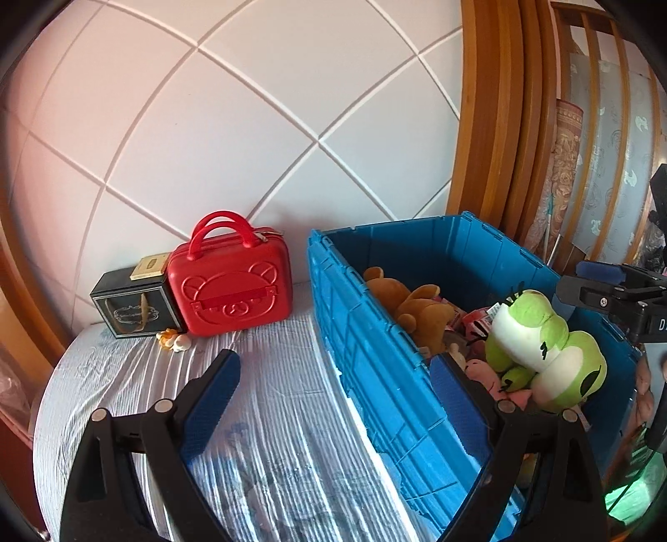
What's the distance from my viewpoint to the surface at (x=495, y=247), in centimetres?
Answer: 48.8
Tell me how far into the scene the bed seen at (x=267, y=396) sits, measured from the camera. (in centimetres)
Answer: 50.1
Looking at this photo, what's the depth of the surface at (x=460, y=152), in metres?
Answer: 0.639
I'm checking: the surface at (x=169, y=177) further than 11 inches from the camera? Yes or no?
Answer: yes
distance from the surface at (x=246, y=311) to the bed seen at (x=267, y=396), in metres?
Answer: 0.213
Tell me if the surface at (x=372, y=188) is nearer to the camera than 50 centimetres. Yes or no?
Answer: no
